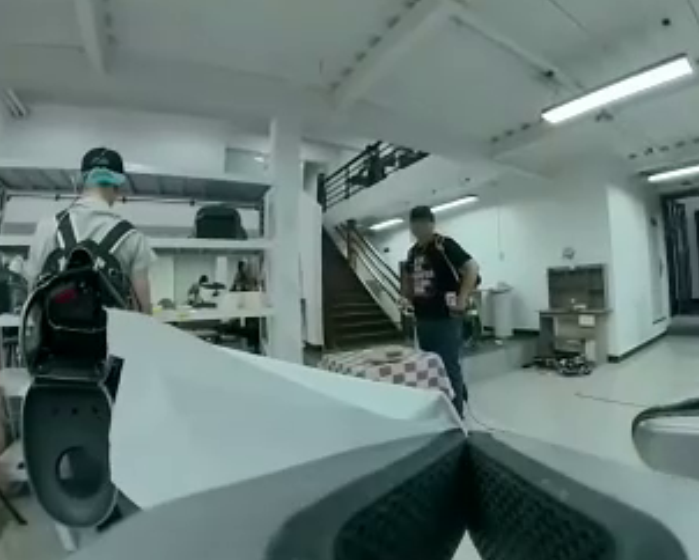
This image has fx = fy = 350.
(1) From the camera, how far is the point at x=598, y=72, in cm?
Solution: 208.4
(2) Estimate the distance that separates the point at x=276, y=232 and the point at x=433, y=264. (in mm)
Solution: 1188
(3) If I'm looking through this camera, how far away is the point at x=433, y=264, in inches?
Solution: 92.2
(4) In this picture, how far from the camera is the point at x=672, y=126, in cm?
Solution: 260.0
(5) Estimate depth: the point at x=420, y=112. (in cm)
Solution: 322.2
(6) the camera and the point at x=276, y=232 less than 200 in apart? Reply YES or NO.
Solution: YES.
